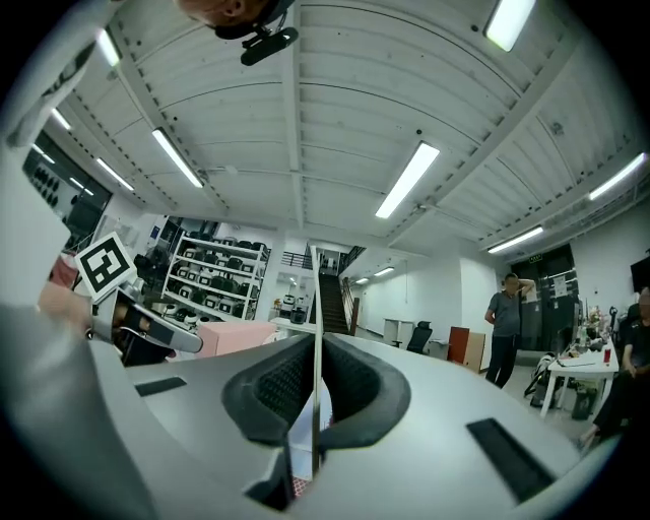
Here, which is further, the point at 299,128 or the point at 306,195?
the point at 306,195

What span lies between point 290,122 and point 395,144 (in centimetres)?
114.4

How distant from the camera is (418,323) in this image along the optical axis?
8.937ft

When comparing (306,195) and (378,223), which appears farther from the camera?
(378,223)

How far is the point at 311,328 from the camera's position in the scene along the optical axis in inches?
93.45

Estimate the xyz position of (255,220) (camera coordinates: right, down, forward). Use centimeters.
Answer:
(-157.3, -85.0, 336.8)

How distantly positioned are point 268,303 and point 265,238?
347.3 cm

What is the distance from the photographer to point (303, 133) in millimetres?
1475

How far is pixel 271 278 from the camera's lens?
3.042 meters

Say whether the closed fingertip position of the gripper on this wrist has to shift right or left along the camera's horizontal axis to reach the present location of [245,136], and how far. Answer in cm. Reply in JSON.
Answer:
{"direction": "left", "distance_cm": 98.4}

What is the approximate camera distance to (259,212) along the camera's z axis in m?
3.356

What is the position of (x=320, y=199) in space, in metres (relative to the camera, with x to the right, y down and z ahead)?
(-0.043, -1.022, 2.617)

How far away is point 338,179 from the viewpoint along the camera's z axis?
6.789ft

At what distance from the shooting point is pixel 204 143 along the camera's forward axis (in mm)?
1593

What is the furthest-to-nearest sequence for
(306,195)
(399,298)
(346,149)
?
(399,298) > (306,195) > (346,149)

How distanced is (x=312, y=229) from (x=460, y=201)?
287.7 cm

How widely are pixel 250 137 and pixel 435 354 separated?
445.1cm

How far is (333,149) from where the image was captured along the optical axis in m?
1.637

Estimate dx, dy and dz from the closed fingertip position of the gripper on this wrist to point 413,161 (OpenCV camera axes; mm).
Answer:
(842, -928, 1049)

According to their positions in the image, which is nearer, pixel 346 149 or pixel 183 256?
pixel 346 149

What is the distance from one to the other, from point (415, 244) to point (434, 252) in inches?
19.35

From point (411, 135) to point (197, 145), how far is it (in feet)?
9.435

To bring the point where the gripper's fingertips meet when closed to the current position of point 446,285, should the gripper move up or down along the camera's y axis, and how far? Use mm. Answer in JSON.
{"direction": "down", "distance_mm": 551}

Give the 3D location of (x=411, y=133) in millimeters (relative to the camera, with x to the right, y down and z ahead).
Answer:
(929, -1293, 1210)

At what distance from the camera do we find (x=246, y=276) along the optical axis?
8.865 feet

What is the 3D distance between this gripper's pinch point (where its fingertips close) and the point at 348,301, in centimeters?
559.3

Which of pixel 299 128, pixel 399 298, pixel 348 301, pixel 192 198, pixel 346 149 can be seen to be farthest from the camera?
pixel 348 301
